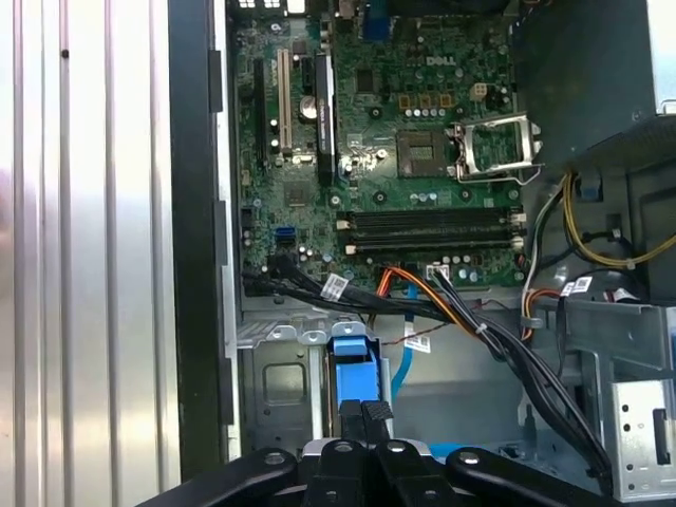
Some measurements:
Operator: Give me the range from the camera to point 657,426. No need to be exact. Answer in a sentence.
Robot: Relative to the camera, point 657,426 sits at a depth of 0.22 meters.
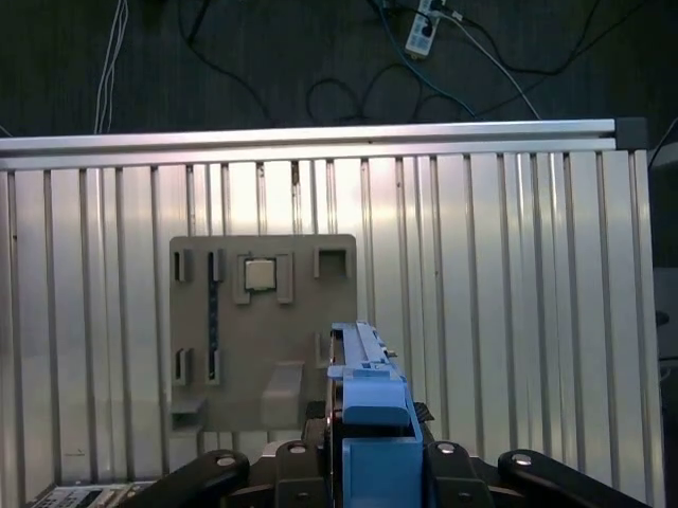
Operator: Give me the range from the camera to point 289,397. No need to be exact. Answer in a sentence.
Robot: Relative to the camera, point 289,397 sits at a depth of 0.33 meters.
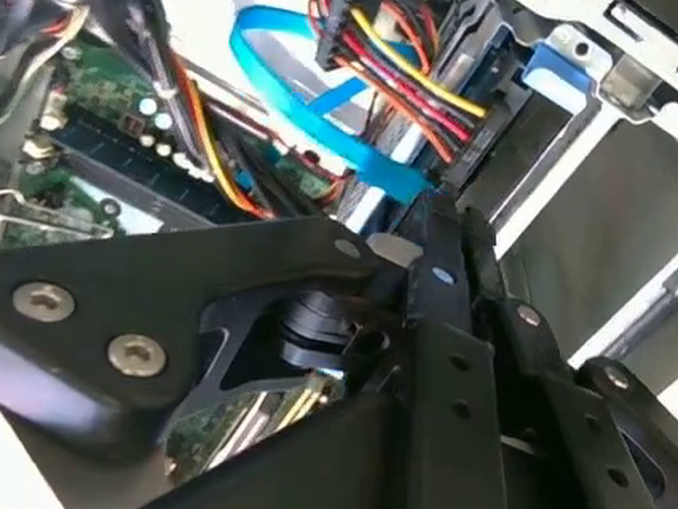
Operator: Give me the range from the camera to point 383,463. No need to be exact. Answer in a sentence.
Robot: Relative to the camera, point 383,463 sits at a depth of 0.08 meters.
